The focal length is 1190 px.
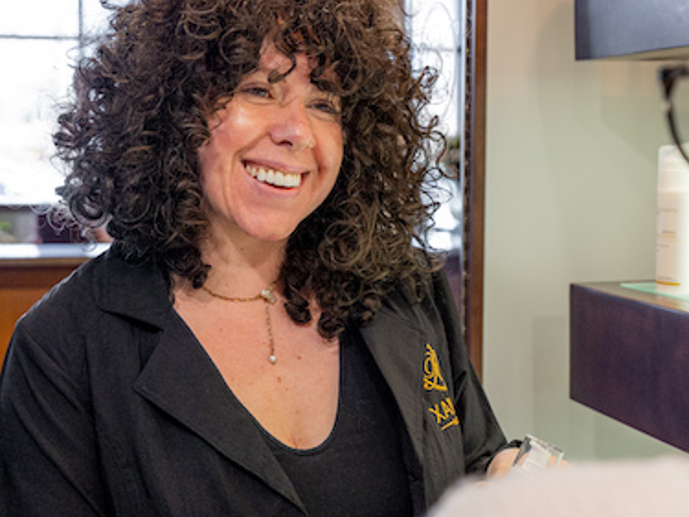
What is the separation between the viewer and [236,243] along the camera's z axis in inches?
63.7

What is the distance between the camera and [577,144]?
102 inches

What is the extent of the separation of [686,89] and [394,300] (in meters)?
0.91

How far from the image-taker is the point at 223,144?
5.12 feet

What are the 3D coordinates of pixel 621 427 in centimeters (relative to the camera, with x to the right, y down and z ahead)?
(59, 36, 250)

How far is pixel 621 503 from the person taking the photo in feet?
1.67

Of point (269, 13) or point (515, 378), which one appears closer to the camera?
point (269, 13)

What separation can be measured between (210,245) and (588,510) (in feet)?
3.79

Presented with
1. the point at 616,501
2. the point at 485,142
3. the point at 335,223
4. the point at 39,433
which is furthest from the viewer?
the point at 485,142

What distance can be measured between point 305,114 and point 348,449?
44 cm

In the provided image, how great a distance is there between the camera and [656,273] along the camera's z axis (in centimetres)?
213

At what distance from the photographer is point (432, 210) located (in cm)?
188

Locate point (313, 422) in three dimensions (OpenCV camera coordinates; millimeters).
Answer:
(-39, 208, 1520)

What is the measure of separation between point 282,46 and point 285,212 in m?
0.22

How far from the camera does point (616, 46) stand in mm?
2139

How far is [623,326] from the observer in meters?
2.09

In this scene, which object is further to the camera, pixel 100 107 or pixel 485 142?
pixel 485 142

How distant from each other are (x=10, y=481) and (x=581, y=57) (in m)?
1.37

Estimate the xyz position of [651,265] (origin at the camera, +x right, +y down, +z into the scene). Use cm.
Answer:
(67, 2, 257)

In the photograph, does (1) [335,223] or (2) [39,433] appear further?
(1) [335,223]

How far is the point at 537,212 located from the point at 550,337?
29 cm

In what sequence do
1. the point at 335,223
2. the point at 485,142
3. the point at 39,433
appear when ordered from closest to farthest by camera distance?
the point at 39,433, the point at 335,223, the point at 485,142

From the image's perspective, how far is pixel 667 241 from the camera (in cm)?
207
